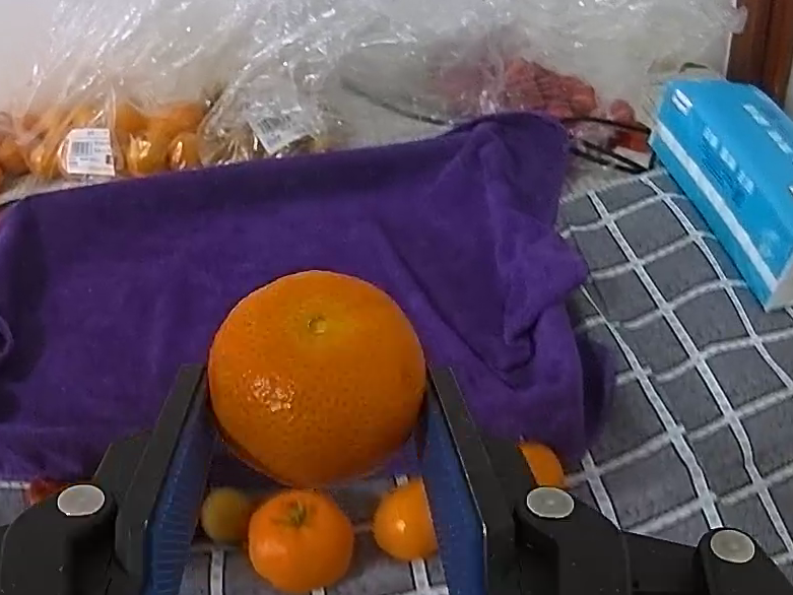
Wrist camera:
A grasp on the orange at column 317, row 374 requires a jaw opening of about 3.8 centimeters.
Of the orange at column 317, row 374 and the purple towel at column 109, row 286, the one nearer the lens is the orange.
